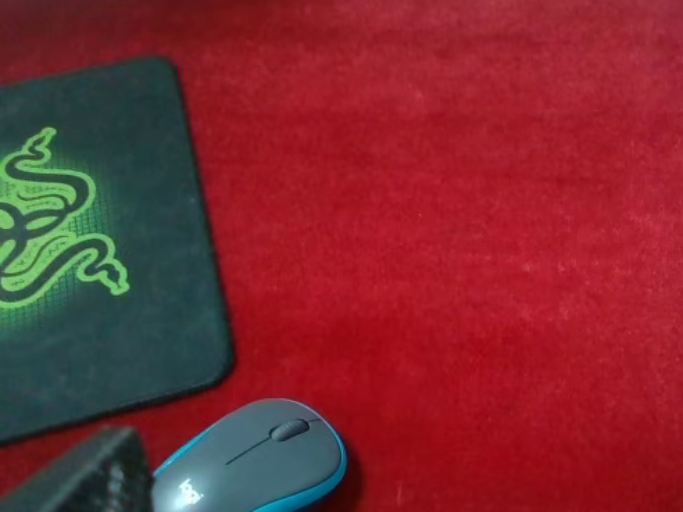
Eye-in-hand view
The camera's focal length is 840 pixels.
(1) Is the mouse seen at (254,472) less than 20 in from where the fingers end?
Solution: yes
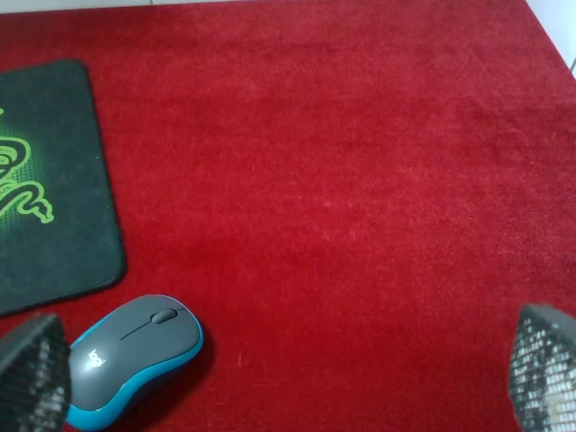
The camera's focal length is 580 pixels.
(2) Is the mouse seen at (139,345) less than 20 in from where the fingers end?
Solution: yes
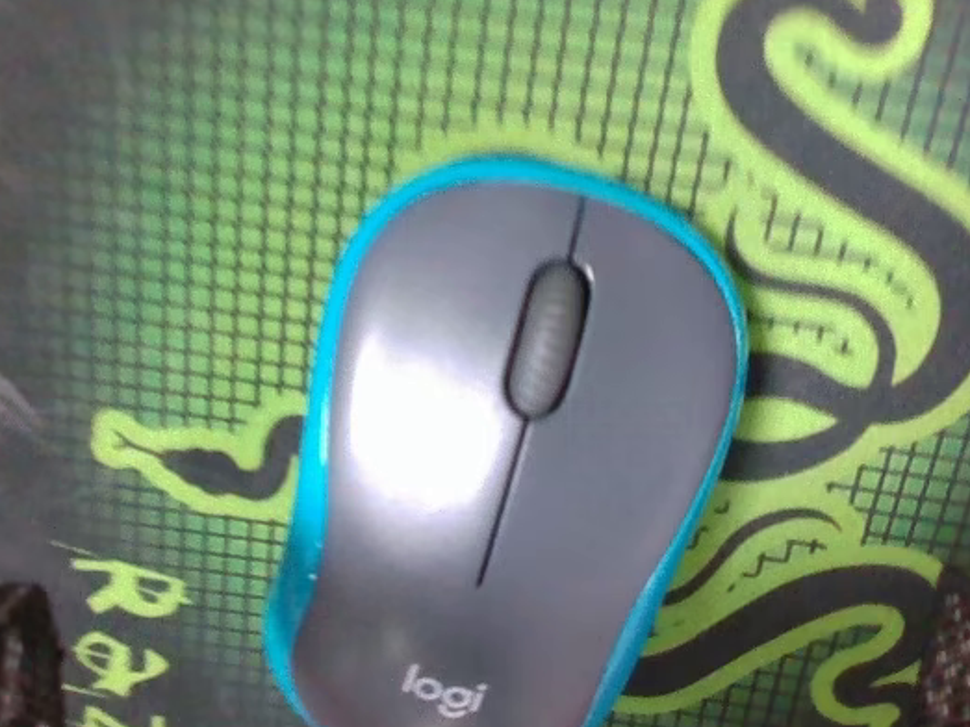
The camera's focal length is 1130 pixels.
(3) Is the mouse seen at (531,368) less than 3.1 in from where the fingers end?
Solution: yes
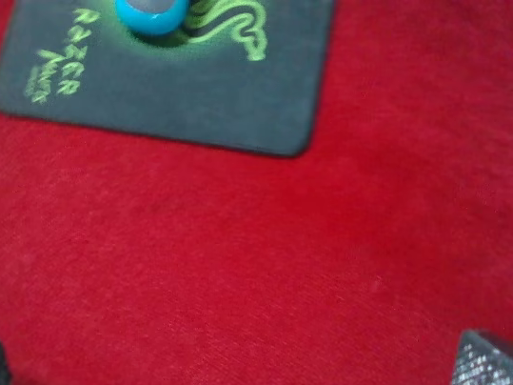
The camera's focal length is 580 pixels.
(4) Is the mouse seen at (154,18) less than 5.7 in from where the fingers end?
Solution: no
